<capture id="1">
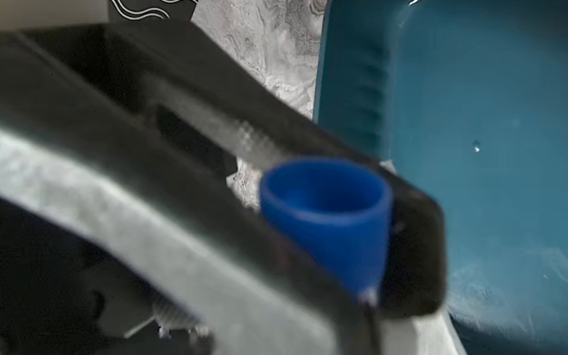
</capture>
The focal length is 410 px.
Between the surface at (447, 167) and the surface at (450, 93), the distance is 4.5 cm.
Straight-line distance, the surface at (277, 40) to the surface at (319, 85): 17.0 cm.
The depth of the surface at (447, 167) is 25.9 cm.
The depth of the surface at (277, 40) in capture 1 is 42.1 cm.
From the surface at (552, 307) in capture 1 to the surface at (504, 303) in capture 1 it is 2.4 cm.
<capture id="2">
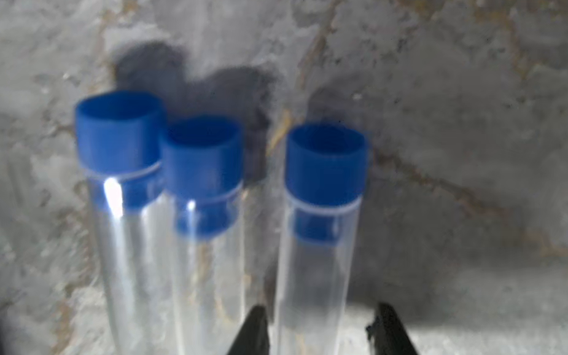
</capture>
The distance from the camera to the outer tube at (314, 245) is 9.1 cm.
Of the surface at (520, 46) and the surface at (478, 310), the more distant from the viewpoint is the surface at (478, 310).
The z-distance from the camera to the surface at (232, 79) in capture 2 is 8.2 cm.
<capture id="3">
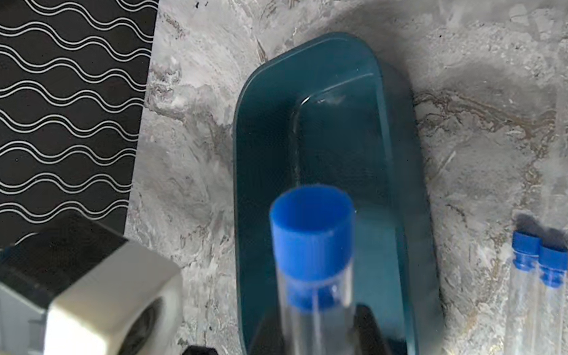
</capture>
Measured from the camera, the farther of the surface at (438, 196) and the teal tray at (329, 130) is the teal tray at (329, 130).
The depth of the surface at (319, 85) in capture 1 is 27.2 cm.
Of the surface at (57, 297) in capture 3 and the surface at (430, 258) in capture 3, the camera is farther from the surface at (430, 258) in capture 3.
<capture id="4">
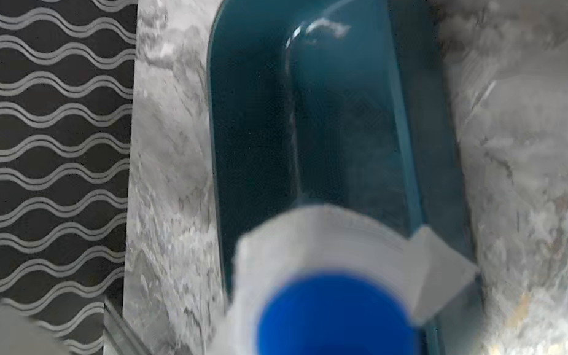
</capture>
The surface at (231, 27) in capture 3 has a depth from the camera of 50.7 cm.
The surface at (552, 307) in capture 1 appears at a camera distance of 21.3 cm.
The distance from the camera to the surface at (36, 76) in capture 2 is 8.9 cm.
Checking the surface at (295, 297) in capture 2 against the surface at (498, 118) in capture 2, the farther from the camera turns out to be the surface at (295, 297) in capture 2.
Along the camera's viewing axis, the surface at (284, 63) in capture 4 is 31.5 cm out.
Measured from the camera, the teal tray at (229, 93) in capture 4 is 29.5 cm away.
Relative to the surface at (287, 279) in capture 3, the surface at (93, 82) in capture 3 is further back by 61.1 cm.
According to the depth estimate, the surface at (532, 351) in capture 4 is 20.3 cm from the camera.
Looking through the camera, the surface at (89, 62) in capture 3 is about 68.4 cm away.
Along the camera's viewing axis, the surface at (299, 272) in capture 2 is 9.7 cm out.
